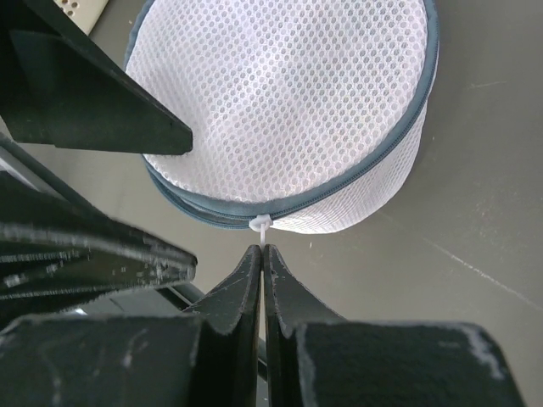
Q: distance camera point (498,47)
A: 0.227 metres
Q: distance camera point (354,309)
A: 0.303 metres
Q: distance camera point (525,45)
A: 0.220 metres
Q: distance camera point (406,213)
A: 0.270 metres
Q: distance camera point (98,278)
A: 0.106 metres
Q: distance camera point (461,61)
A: 0.237 metres
